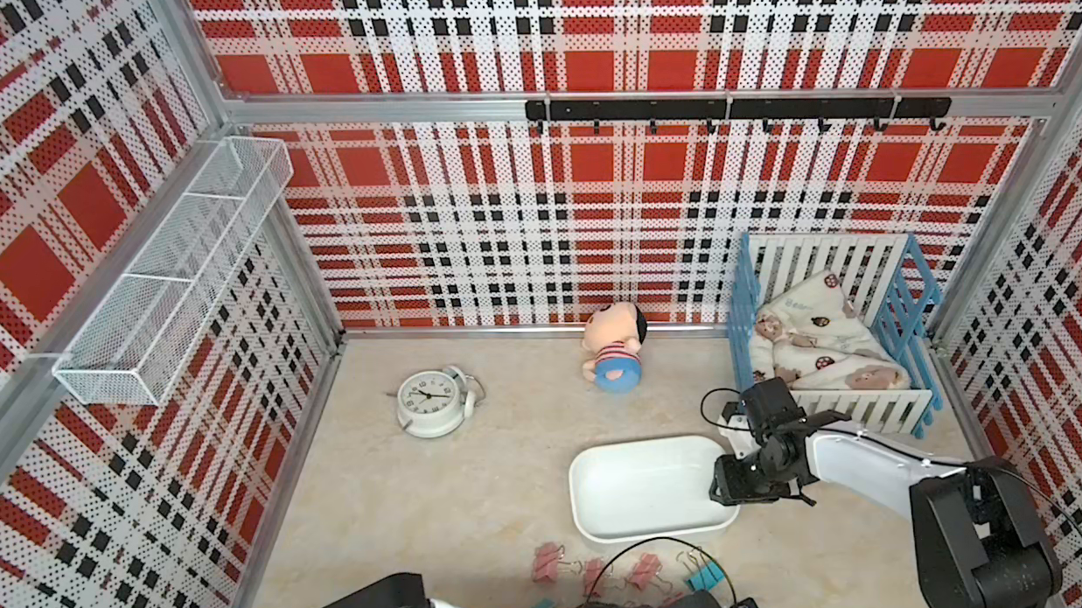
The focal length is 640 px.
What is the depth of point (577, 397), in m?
1.140
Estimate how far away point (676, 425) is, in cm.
109.8
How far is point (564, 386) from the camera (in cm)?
114.8
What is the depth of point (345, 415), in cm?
111.6
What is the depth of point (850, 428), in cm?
69.7
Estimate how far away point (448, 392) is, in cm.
109.3
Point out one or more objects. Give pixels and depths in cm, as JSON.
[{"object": "white alarm clock", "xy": [432, 404], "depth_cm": 107.5}, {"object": "printed crib blanket", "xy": [813, 336], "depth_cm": 119.1}, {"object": "black hook rail", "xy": [537, 112], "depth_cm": 89.9}, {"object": "blue white toy crib", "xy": [849, 324], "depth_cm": 118.3}, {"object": "pink baby doll toy", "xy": [615, 331], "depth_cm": 113.1}]
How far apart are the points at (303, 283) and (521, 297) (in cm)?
39.0
